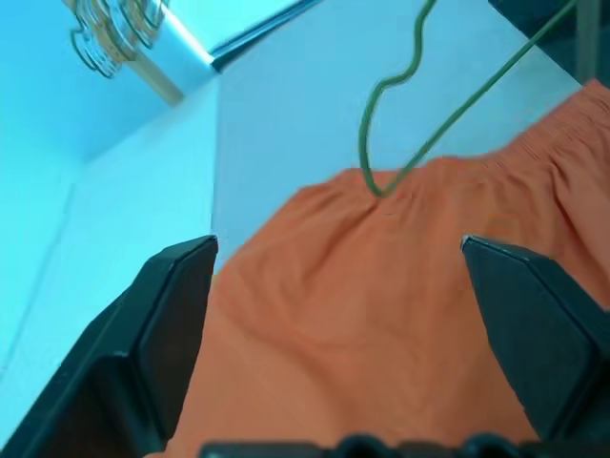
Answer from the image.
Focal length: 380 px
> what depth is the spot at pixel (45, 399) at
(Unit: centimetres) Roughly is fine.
6 centimetres.
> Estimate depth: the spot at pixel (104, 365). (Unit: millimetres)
61 millimetres.
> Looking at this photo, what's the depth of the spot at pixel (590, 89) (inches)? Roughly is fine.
10 inches.
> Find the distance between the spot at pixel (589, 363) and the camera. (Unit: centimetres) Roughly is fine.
6 centimetres.
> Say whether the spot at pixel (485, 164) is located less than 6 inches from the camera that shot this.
No.
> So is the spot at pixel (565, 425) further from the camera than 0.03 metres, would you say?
Yes.
